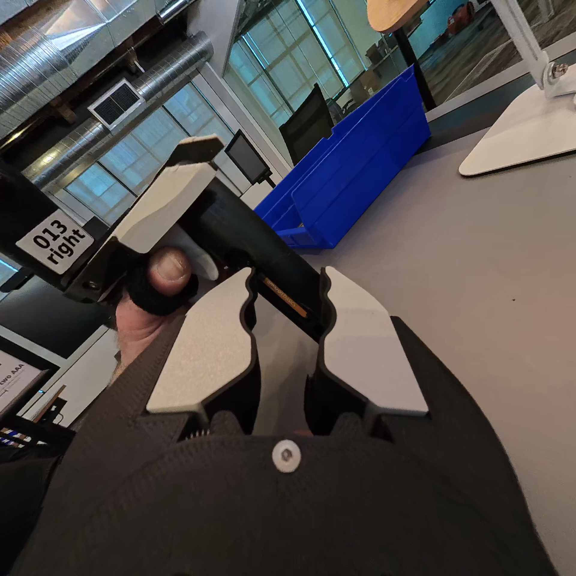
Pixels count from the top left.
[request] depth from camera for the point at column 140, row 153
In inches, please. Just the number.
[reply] 171.8
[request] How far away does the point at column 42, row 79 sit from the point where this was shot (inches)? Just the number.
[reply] 88.2
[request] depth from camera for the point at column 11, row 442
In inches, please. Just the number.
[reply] 46.0
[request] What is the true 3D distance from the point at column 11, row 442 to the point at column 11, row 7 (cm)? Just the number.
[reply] 293.1
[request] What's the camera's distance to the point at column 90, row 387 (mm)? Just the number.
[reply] 3790
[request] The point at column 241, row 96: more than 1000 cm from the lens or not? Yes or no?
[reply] No
